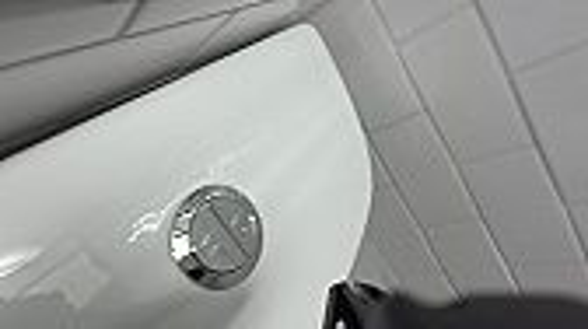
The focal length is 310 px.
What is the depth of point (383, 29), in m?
0.350
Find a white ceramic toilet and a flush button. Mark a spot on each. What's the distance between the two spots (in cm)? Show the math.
White ceramic toilet: pixel (246, 127), depth ≈ 22.8 cm
Flush button: pixel (215, 243), depth ≈ 18.1 cm
Offset in the image plane ≈ 7.5 cm
Depth offset = 22.8 - 18.1 = 4.7 cm
Distance = √(offset in the image plane² + depth offset²) = √(7.5² + 4.7²) = 8.9 cm
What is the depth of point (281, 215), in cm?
22.6
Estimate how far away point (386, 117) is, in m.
0.391
